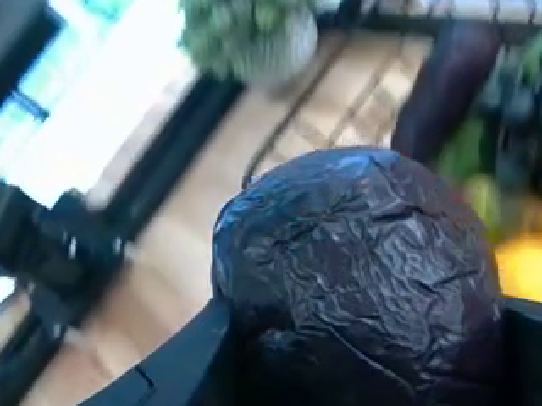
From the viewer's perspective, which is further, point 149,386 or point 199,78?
point 199,78

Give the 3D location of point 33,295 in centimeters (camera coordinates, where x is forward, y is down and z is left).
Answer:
(63.2, 10.5, 27.0)

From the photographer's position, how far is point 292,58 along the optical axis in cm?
53.4

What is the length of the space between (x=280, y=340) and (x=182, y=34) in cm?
50.3

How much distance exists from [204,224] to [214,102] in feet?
0.515

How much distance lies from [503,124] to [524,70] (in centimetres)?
4.5

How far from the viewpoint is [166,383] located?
6.7cm

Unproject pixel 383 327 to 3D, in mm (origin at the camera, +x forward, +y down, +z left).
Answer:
(80, 18, -17)

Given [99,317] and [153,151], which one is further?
[153,151]

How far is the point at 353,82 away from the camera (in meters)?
0.523

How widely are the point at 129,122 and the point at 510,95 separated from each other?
600mm

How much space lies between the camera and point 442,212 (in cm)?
9.1

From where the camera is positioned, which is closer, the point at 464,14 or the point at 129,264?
the point at 464,14

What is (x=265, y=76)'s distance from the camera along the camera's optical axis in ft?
1.786

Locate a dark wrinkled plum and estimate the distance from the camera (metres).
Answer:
[359, 317], 0.081 metres

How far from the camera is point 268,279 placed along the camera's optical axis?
88mm

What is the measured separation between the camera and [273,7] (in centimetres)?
48.6

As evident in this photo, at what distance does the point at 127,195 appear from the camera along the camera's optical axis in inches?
25.24
